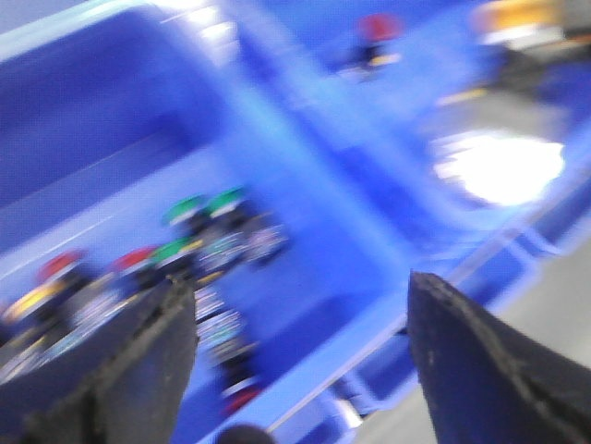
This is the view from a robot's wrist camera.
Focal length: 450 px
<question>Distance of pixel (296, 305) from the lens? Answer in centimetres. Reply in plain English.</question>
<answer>41.8 centimetres from the camera.</answer>
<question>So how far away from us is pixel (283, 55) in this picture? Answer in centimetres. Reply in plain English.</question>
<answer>Roughly 36.0 centimetres.</answer>
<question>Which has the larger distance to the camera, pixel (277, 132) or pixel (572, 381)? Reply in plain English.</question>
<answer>Pixel (277, 132) is the more distant one.</answer>
